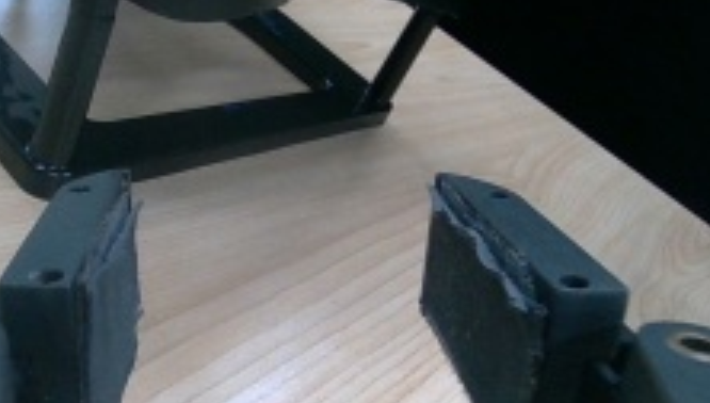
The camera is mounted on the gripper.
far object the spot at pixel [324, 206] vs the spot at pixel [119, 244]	The spot at pixel [324, 206].
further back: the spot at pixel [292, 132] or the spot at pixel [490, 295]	The spot at pixel [292, 132].
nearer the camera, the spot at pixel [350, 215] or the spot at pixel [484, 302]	The spot at pixel [484, 302].
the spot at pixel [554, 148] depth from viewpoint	59.4 centimeters.
